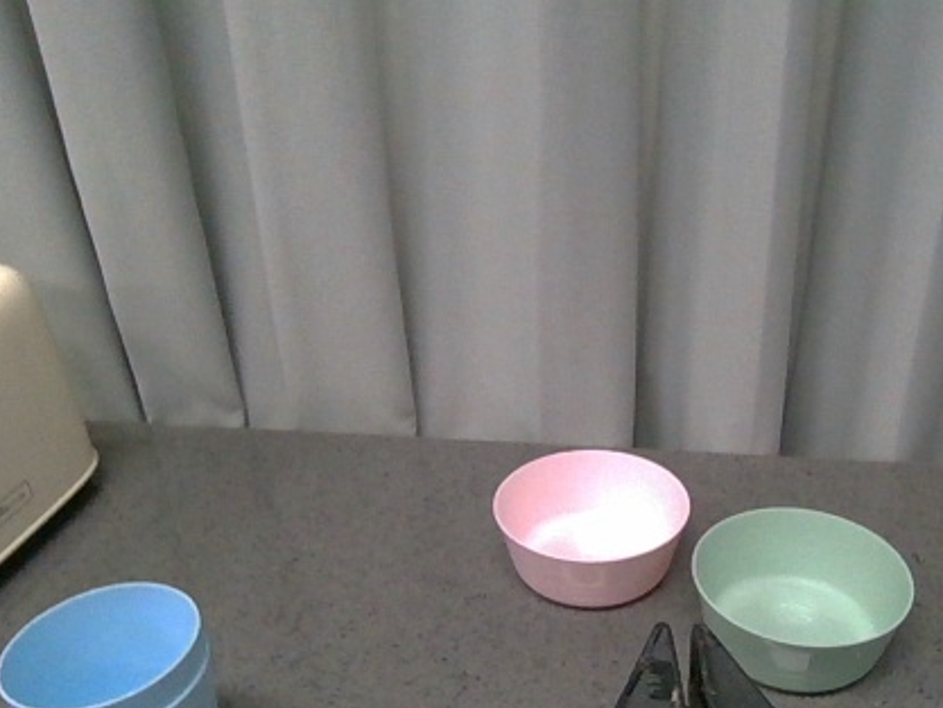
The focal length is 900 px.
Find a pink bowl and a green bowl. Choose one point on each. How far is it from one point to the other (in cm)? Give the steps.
Pink bowl: at (589, 519), depth ≈ 60.3 cm
Green bowl: at (803, 591), depth ≈ 53.8 cm
Difference across the image ≈ 13.3 cm
Depth difference = 60.3 − 53.8 = 6.5 cm
Total distance = √(difference across the image² + depth difference²) = √(13.3² + 6.5²) = 14.8 cm
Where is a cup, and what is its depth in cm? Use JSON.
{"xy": [120, 666], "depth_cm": 40.1}
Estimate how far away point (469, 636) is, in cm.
51.3
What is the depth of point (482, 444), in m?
0.704
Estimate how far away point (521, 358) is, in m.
0.667
